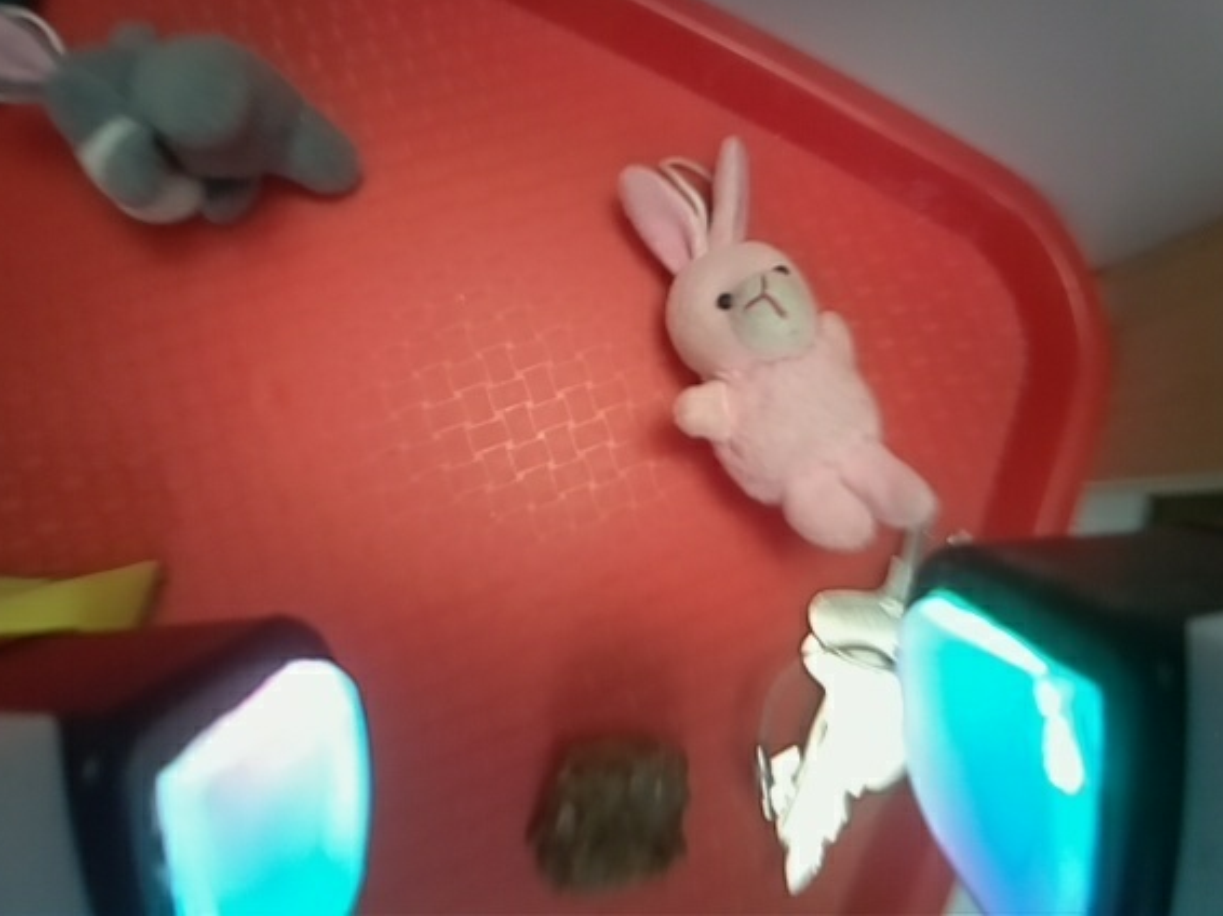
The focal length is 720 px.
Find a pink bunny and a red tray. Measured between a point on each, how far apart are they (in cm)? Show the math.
Pink bunny: at (783, 407), depth ≈ 16.3 cm
Red tray: at (374, 413), depth ≈ 17.7 cm
Gap across the image ≈ 9.9 cm
Depth gap = 17.7 - 16.3 = 1.4 cm
Total distance = √(gap across the image² + depth gap²) = √(9.9² + 1.4²) = 10.0 cm
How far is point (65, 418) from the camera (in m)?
0.16
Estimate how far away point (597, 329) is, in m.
0.19
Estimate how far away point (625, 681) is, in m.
0.18
